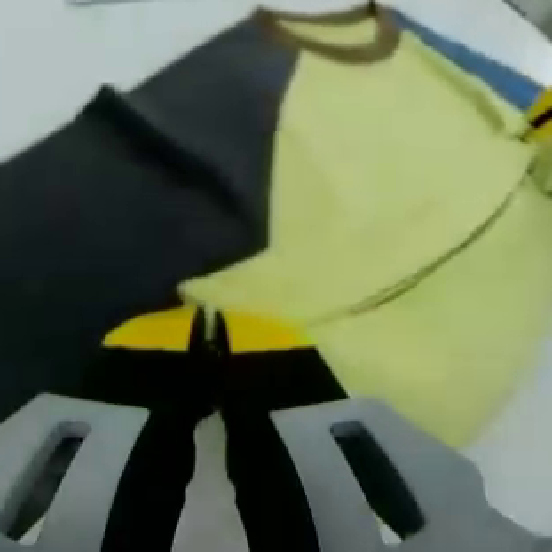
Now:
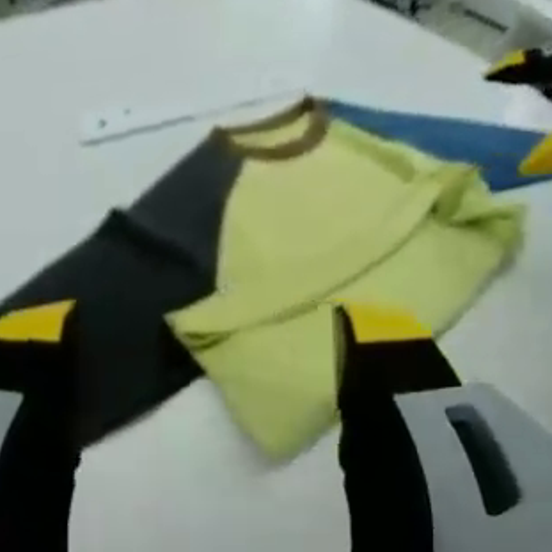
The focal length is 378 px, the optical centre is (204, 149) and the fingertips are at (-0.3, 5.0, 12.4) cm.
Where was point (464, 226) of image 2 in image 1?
out of view
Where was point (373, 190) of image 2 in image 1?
[462, 129]
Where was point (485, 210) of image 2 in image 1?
out of view
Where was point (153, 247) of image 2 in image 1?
[163, 153]
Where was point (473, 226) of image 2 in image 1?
out of view
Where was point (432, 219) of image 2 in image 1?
[527, 181]
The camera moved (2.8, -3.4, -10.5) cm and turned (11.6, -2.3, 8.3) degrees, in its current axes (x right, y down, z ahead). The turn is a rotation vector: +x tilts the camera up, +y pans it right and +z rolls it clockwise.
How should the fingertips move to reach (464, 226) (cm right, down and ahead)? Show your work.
Same point in image 1: out of view, so can't triangulate
Estimated depth ≈ 25.5 cm
Right of the camera ≈ 21.6 cm
Down from the camera ≈ 6.4 cm
Offset = (right, down, depth) - fingertips = (21.6, 6.4, 25.5) - (-0.3, 5.0, 12.4) = (21.9, 1.4, 13.1) cm
If I closed now, would that point be between the fingertips? no
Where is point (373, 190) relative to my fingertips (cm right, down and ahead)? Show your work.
Same point in image 1: (462, 129)
Lens distortion: too large to triangulate
Estimated depth ≈ 30.8 cm
Right of the camera ≈ 14.9 cm
Down from the camera ≈ 3.7 cm
Offset = (right, down, depth) - fingertips = (14.9, 3.7, 30.8) - (-0.3, 5.0, 12.4) = (15.2, -1.3, 18.4) cm
If I closed now, would that point be between the fingertips? no
